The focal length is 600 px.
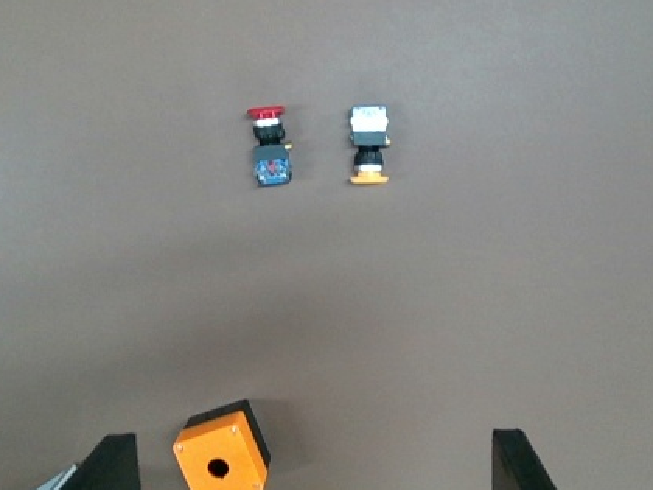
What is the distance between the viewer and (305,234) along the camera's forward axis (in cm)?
64.2

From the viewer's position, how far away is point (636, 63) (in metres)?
0.594

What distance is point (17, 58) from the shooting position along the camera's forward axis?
62.4 centimetres

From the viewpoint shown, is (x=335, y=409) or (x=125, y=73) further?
(x=335, y=409)

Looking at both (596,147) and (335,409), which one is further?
(335,409)

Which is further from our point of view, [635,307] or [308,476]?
[308,476]

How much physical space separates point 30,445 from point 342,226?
432 mm

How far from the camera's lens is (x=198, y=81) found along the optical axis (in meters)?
0.620

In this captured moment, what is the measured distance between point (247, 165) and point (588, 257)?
1.230 feet

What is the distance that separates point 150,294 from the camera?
66.1 centimetres

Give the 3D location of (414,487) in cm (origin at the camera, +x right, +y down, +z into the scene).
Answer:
(10.0, 27.5, 68.5)

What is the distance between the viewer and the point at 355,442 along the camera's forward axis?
679 mm

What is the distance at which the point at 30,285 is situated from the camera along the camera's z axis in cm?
66.5

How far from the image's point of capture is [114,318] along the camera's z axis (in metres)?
0.667

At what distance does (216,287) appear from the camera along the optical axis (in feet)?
2.153

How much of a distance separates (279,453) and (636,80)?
1.824 feet

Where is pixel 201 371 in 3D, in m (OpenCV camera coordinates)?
(-0.137, 0.138, 0.673)

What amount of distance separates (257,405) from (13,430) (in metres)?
0.277

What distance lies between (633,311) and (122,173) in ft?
1.864

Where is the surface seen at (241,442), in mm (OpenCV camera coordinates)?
(-85, 200, 620)

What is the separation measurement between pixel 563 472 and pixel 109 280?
547mm
